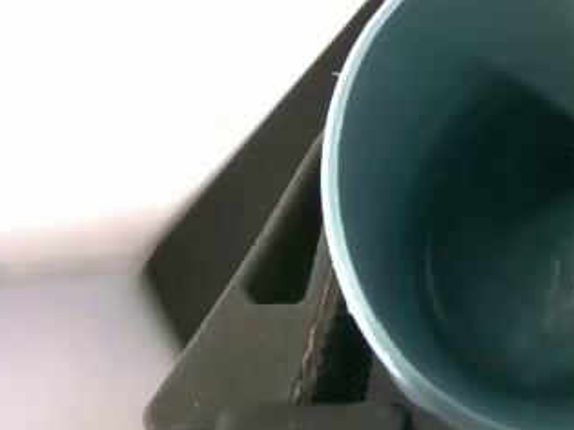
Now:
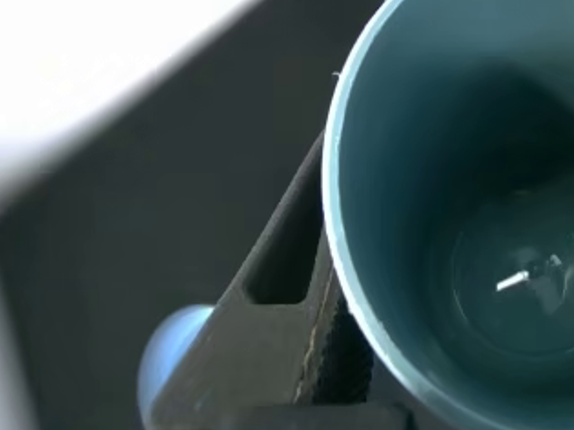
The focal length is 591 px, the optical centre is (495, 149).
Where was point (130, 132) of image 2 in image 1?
[261, 142]
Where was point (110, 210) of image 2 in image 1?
[254, 219]
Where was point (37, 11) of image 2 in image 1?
[189, 21]
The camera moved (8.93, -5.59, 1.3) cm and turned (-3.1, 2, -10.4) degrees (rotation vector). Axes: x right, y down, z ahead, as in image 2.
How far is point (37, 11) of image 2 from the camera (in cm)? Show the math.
Match in image 1: (189, 21)
Lens distortion: too large to triangulate
Depth by eye: about 36.4 cm
